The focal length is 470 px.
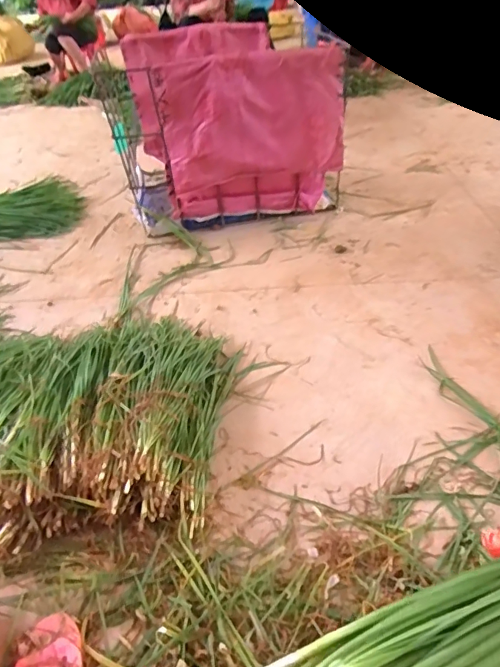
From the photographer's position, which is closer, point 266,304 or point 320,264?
point 266,304

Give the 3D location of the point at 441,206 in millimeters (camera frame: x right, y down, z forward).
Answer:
(735, -487, 1795)

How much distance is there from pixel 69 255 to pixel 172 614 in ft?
4.249

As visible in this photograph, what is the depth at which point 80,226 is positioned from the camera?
6.100ft

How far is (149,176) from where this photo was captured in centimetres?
214.6

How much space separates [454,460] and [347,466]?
21.7 centimetres

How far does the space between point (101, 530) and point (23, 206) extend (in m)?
1.508

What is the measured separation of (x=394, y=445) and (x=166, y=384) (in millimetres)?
499

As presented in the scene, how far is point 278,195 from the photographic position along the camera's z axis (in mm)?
1734

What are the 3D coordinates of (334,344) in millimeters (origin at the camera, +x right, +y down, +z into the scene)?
(221, 28, 1226)

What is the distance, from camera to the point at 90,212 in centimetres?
193.6

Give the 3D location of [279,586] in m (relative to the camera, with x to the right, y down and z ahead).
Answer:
(0.049, 0.416, 0.769)

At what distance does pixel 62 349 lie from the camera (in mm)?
1238

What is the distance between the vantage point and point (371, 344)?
1.215 meters

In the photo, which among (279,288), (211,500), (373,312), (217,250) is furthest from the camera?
(217,250)

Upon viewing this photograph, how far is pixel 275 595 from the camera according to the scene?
76.0 cm

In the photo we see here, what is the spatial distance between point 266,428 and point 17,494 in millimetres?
502

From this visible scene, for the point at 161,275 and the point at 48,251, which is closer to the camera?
the point at 161,275

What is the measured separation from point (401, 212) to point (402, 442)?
3.562 ft

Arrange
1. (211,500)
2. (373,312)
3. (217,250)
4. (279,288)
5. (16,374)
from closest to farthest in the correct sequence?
(211,500) → (16,374) → (373,312) → (279,288) → (217,250)

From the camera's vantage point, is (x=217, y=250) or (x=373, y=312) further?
(x=217, y=250)

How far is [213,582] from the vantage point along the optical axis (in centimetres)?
77.6

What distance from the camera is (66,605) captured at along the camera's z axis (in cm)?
79.6
